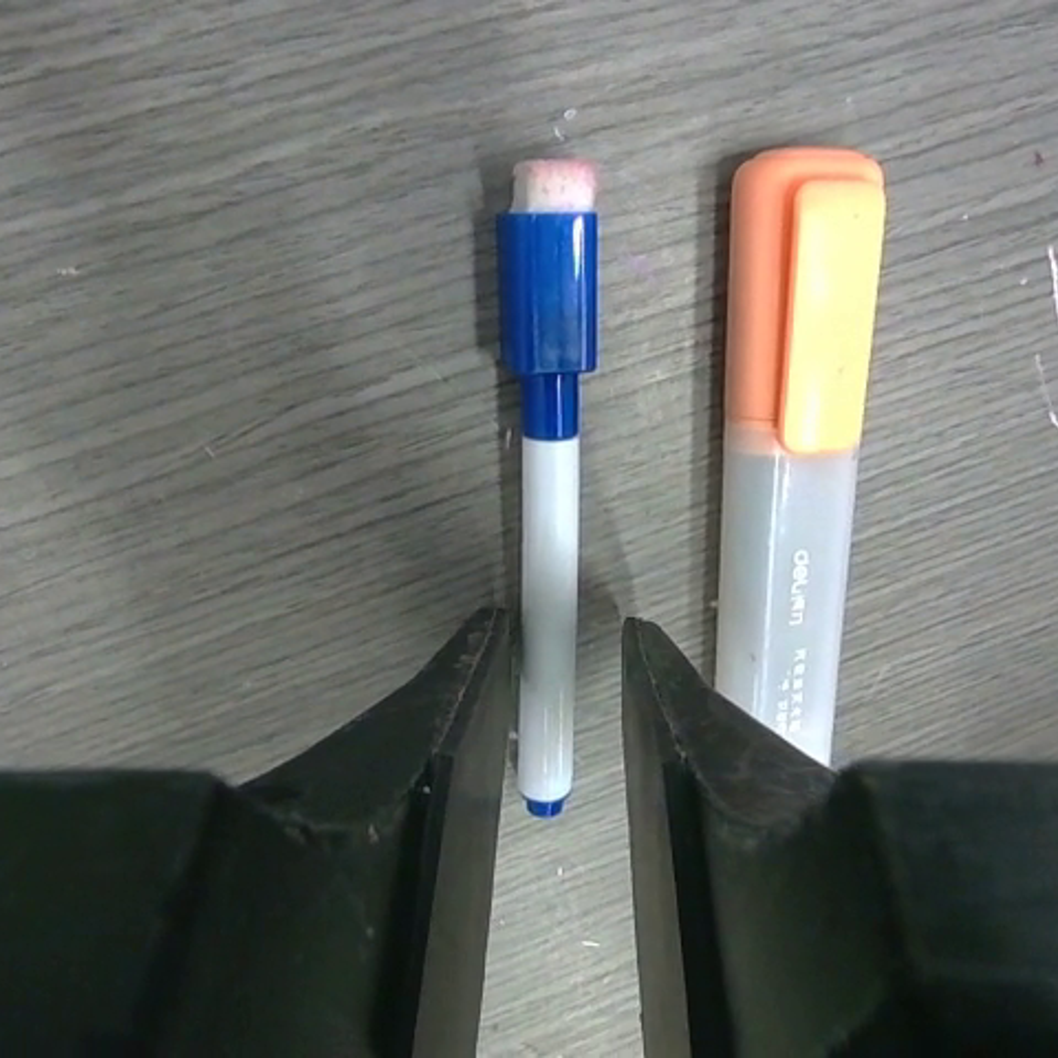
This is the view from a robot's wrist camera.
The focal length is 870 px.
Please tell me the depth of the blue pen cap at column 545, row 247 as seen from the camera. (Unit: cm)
around 12.0 centimetres
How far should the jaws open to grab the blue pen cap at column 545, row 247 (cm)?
around 1.4 centimetres
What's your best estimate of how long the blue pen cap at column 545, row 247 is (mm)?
around 32 millimetres
